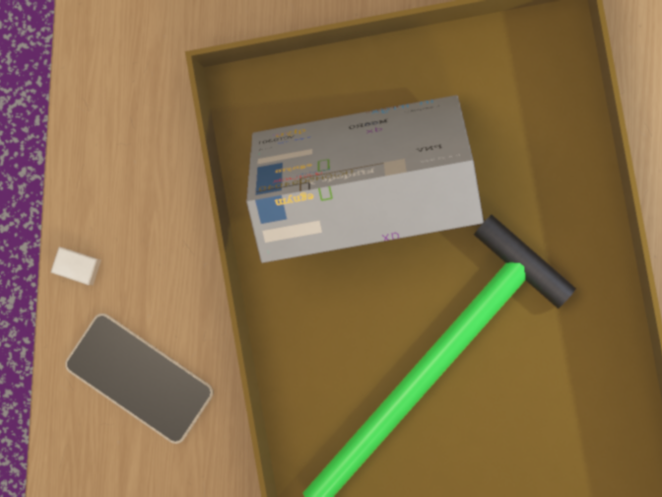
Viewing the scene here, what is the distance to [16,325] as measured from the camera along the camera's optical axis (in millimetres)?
2304

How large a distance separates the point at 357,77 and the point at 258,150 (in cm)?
14.0

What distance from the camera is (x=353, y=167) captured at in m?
1.403

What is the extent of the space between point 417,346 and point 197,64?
0.352 metres

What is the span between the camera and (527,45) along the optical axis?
153.5cm

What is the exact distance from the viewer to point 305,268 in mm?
1544

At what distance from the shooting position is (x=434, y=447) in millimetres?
1527

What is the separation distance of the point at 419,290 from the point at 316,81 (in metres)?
0.233

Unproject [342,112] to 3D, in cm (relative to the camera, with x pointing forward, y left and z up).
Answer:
(154.7, -1.1, 13.5)

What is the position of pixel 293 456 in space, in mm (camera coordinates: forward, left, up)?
(1538, 38, -206)

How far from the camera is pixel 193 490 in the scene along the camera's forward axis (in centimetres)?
154.8

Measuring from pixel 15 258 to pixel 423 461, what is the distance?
98.0cm

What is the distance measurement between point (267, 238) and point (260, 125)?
0.634ft

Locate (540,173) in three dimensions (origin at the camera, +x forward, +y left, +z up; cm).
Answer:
(152.9, -20.7, 7.5)

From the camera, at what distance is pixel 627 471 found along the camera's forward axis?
4.955 ft

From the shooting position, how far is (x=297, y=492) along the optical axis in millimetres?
1536

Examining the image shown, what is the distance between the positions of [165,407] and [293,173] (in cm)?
29.2

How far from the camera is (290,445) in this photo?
153.9 cm
